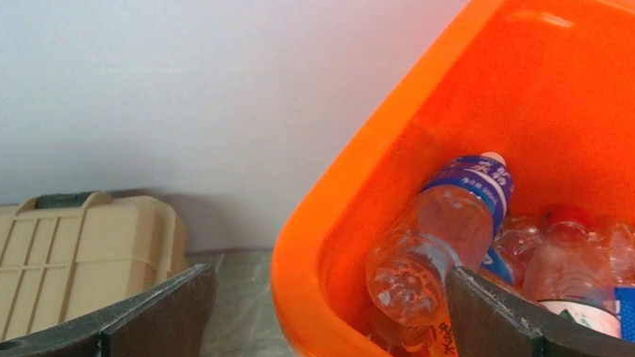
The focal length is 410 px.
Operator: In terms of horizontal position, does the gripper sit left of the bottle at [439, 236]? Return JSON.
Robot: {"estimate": true}
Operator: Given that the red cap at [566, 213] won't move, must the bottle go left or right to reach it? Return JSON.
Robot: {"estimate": "right"}
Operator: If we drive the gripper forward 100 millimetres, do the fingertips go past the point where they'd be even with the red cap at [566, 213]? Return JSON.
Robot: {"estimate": false}
